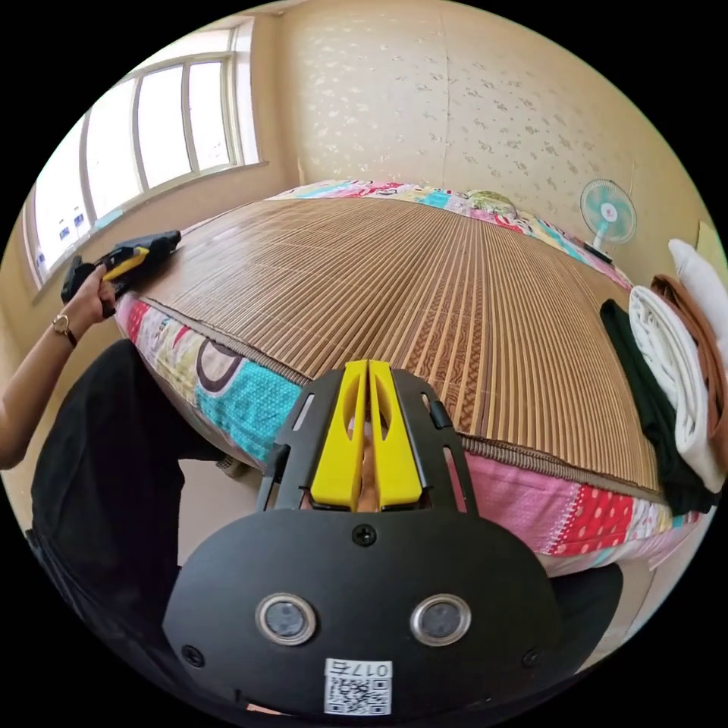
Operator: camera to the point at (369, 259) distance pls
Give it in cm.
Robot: about 31.1 cm
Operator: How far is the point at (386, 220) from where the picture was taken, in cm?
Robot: about 48.3 cm
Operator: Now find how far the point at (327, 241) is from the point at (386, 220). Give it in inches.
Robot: about 8.9 in
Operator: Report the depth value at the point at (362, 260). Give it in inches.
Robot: about 12.2 in
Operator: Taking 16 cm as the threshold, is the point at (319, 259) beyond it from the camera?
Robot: yes
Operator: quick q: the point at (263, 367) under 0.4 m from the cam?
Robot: yes
